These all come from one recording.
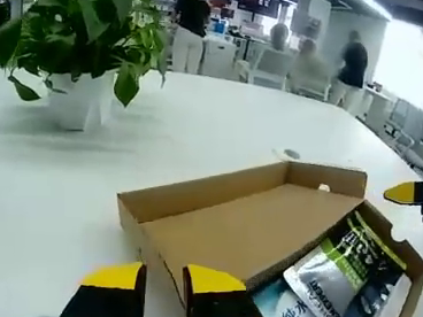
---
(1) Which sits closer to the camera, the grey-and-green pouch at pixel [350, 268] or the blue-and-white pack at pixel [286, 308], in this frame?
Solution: The blue-and-white pack
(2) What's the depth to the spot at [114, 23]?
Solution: 0.306 m
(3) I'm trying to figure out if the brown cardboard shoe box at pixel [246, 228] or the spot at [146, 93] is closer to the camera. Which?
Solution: The brown cardboard shoe box at pixel [246, 228]
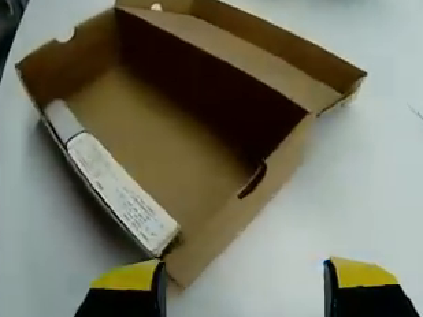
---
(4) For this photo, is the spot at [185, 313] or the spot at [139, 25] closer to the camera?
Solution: The spot at [185, 313]
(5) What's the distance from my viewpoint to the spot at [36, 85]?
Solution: 0.301 m
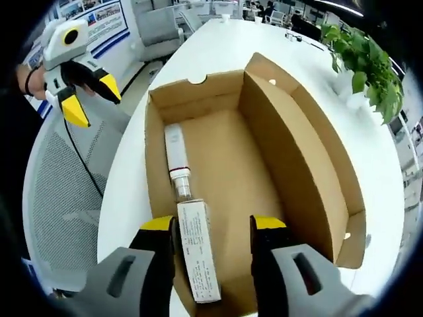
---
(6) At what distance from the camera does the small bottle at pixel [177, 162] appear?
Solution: 0.189 m
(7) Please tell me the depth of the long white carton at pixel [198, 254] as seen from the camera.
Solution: 0.107 m
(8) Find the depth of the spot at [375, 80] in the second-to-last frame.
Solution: 0.358 m
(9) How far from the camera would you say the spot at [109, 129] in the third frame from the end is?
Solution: 0.468 m
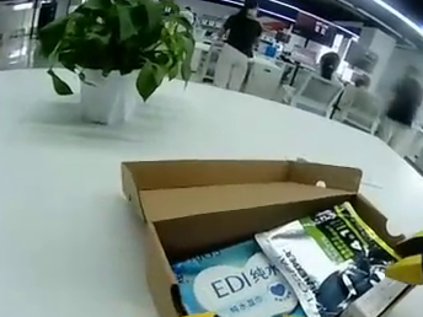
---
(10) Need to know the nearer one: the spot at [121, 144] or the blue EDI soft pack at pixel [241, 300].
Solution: The blue EDI soft pack at pixel [241, 300]
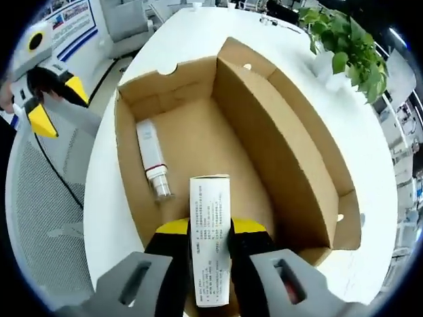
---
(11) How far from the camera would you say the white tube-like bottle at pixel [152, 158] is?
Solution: 0.175 m
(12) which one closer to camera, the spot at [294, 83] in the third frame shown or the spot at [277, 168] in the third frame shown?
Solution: The spot at [277, 168] in the third frame shown
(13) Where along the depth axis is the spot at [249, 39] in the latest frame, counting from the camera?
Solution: 0.397 m
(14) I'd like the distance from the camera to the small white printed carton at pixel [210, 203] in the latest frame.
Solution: 0.096 m
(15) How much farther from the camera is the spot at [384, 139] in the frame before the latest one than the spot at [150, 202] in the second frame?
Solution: 2.881 m
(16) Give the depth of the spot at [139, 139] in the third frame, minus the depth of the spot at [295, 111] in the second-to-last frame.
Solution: -0.819 m
